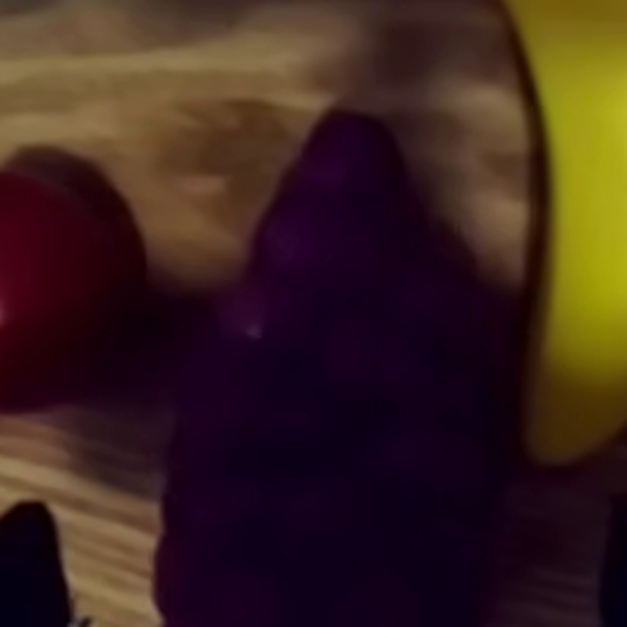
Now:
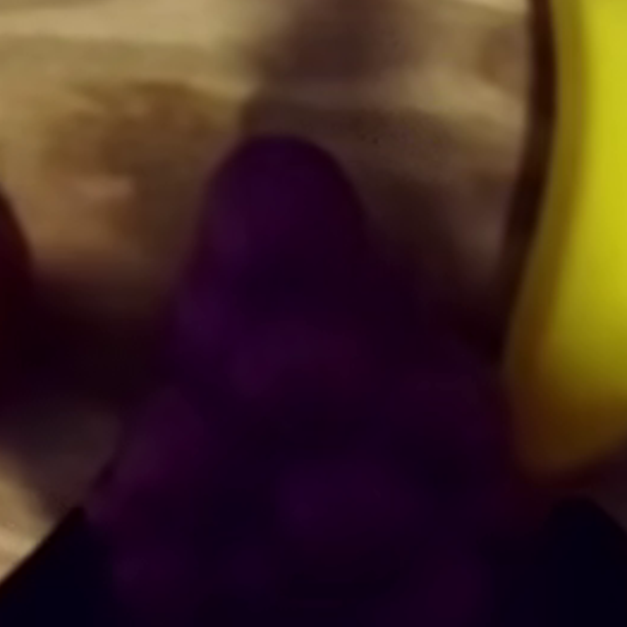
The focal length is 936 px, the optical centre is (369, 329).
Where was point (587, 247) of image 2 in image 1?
[560, 176]
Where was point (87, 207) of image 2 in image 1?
[190, 200]
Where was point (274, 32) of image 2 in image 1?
[330, 59]
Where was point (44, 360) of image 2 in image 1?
[153, 330]
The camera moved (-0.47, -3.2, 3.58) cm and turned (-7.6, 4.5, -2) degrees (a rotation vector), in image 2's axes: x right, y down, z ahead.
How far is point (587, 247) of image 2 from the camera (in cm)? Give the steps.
Same point in image 1: (560, 176)
Lens distortion: small
Without the rotation = (560, 176) rotated by (7.6, -4.5, 2) degrees = (497, 54)
Shift in y = 54 - 247 = -193 px
Pixels from centre = 54 - 329 = -275 px
Depth = (focal length * move down - pixels from centre * move ahead) / shift = (936 * (-3.2) - (-275) * 3.58) / (-193) = (-2995.2 - (-984.5)) / (-193) = -2010.7 / (-193) = 10.4 cm
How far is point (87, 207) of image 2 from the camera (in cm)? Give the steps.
Same point in image 1: (190, 200)
Lens distortion: too large to triangulate
Depth ≈ 14.1 cm
